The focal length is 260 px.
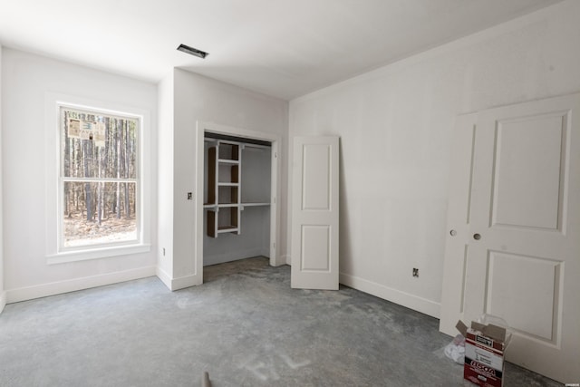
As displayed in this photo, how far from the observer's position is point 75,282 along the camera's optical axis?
3271 mm

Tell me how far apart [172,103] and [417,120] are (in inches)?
117

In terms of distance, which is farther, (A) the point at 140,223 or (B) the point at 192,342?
(A) the point at 140,223

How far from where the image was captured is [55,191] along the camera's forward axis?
3.15m

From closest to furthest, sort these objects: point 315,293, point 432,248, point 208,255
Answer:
point 432,248 < point 315,293 < point 208,255

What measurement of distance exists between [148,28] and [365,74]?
2477mm

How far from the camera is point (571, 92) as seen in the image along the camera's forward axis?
200 cm

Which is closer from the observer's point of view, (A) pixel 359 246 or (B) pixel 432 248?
(B) pixel 432 248

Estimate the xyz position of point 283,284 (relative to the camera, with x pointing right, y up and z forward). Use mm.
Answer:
(-94, -1256, 3627)

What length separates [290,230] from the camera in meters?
4.50

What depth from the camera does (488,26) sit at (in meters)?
2.38

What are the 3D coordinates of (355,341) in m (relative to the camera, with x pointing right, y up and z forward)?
(0.58, -1.30, 2.29)

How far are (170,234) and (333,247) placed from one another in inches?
84.7

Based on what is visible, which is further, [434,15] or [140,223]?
[140,223]

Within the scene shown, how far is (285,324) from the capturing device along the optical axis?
256cm

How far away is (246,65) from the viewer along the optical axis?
3.24m

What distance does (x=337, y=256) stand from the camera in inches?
138

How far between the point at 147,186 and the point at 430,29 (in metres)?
3.92

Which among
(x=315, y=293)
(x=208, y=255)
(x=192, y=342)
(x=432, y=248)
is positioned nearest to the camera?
(x=192, y=342)

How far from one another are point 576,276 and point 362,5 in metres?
2.58

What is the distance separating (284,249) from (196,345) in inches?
98.3

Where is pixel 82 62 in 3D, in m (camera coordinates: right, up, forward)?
(-2.51, 1.60, 3.18)

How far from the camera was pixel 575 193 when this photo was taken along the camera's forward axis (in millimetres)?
1894
